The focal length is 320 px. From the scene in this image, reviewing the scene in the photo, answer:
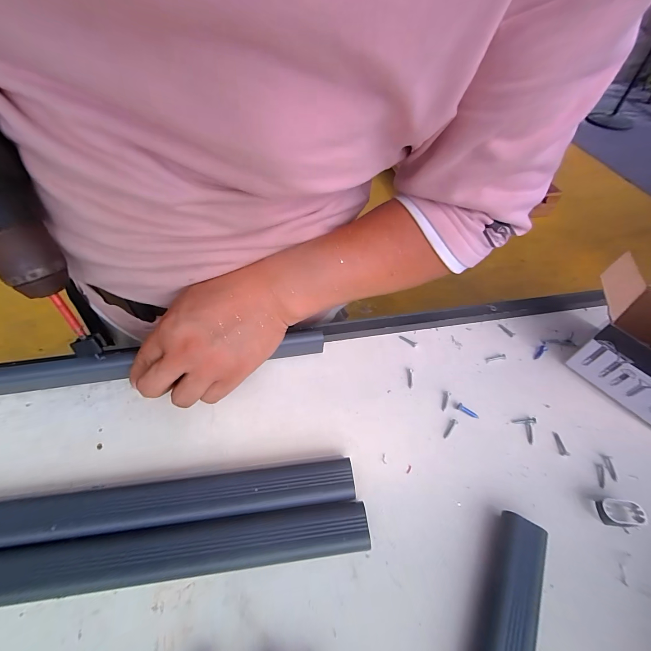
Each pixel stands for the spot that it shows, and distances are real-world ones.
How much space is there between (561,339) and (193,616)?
1.312 feet

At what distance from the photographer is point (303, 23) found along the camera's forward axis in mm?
132

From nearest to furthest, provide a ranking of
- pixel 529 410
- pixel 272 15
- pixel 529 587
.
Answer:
pixel 272 15
pixel 529 587
pixel 529 410

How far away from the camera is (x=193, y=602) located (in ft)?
0.65

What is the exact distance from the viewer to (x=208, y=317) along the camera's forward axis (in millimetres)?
237

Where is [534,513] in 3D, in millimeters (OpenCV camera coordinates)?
(156, 140, 235)

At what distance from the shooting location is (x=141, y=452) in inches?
10.07

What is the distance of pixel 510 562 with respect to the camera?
0.674ft

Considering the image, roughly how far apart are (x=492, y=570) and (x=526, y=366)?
18.5cm

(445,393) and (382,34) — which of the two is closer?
(382,34)

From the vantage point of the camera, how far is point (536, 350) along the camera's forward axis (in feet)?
1.07

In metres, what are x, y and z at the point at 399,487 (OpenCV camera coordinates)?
(0.057, 0.124, 0.243)

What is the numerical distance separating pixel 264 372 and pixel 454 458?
0.590ft

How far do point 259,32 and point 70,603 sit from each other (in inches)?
12.87

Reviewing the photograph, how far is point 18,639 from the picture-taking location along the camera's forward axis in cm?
18.4

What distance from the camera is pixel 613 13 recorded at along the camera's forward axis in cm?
14.2

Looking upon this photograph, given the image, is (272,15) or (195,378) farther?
(195,378)

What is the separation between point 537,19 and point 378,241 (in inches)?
5.84

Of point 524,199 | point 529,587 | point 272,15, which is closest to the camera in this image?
point 272,15

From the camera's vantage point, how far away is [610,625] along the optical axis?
7.92 inches

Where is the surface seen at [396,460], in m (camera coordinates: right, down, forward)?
(0.057, 0.109, 0.255)

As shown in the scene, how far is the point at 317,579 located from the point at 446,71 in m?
0.30

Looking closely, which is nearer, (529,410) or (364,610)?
(364,610)
